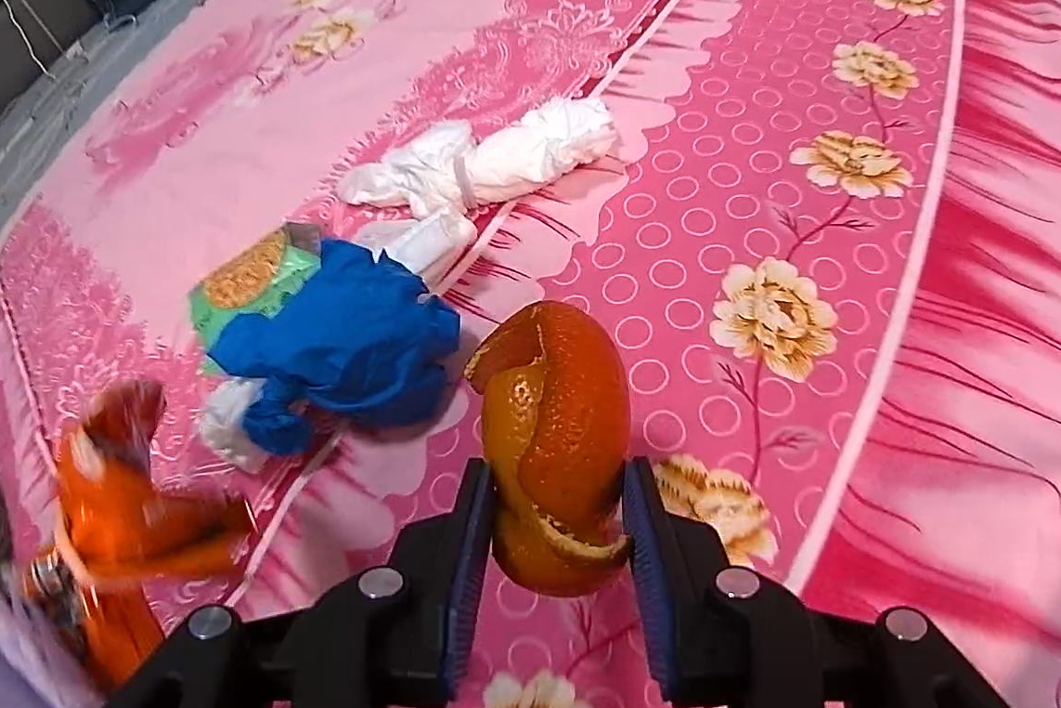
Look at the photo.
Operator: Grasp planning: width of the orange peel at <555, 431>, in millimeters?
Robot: 31 millimeters
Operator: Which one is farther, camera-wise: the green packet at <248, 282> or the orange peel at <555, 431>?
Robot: the green packet
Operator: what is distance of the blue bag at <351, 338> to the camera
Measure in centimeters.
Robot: 19.7 centimeters
